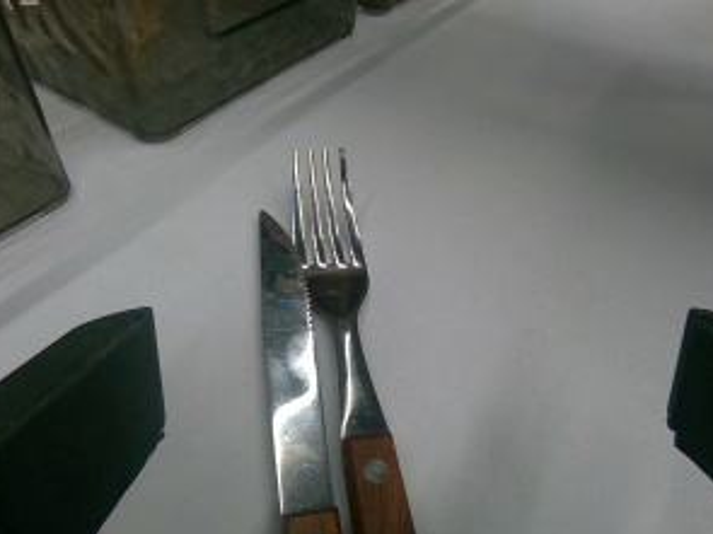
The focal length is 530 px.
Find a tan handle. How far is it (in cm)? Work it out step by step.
Position in the image: (380, 506)
Opposite edges: (350, 514), (407, 505)
Size in pixels = √((407 − 350)² + (514 − 505)²) = 58 px
True size ≈ 1.4 cm
Distance from the camera = focal length × true size ÷ size in pixels = 530 × 1.4 ÷ 58 = 12.8 cm
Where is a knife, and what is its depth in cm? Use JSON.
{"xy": [312, 527], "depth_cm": 11.8}
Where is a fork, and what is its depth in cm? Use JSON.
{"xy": [327, 235], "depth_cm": 19.2}
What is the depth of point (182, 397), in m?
0.14
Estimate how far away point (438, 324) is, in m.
0.17
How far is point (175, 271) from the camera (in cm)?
17.3
